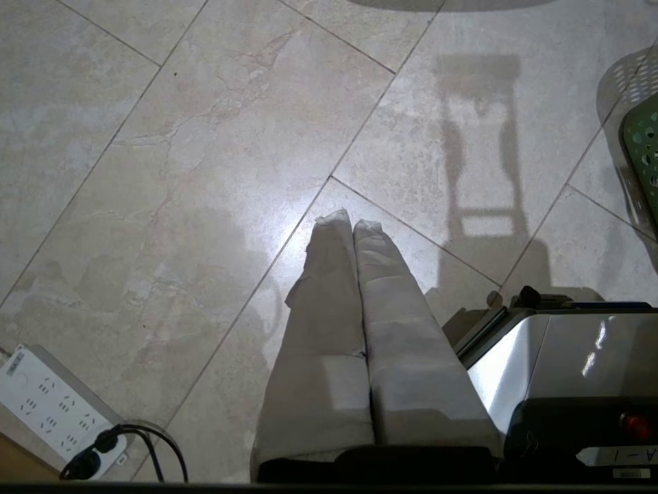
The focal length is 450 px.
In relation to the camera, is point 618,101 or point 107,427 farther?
point 618,101

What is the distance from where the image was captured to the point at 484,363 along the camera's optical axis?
474mm

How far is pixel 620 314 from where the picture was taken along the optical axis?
48.4cm

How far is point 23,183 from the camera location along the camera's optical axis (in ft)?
2.29

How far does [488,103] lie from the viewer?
2.459 ft

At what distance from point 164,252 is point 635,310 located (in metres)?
0.64

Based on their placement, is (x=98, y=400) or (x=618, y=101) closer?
(x=98, y=400)

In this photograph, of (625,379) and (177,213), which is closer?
(625,379)

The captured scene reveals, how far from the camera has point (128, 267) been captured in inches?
27.59

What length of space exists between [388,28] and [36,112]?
59.9 cm

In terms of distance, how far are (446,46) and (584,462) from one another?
63.0cm

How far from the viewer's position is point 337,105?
73.6 centimetres

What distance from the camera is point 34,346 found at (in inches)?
27.03

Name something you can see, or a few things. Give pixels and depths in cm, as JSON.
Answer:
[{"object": "white power strip", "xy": [51, 405], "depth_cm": 66.1}]

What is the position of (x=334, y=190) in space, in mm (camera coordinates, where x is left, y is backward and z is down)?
(-6, -727, -93)

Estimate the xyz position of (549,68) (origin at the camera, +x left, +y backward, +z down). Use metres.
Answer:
(-0.367, -0.758, -0.298)

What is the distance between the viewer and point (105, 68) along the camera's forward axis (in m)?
0.71

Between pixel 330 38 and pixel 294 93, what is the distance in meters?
0.11
